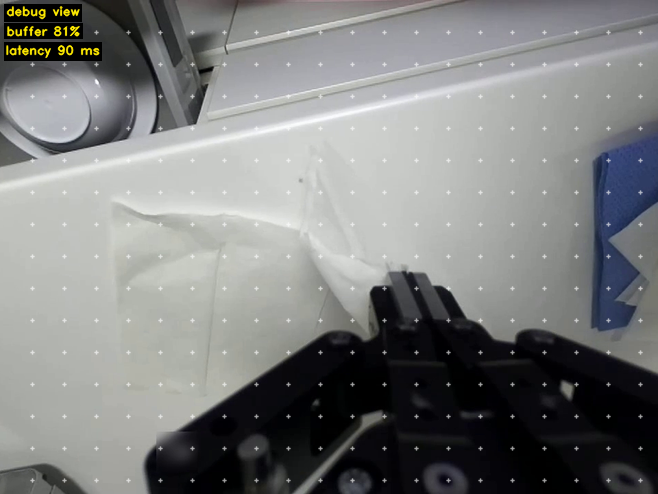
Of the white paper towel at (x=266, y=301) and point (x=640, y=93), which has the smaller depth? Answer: Point (x=640, y=93).
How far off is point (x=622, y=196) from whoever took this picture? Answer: 33.0 cm.
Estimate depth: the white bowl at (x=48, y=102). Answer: 39.8 cm.
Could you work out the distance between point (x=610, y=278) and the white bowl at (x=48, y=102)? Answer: 48.9 cm.
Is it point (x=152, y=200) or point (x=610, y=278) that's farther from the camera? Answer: Point (x=610, y=278).
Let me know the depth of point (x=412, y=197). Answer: 32.0 cm.
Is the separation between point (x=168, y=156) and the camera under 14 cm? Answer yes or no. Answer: No.
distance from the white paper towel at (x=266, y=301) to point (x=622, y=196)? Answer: 26.3 cm.
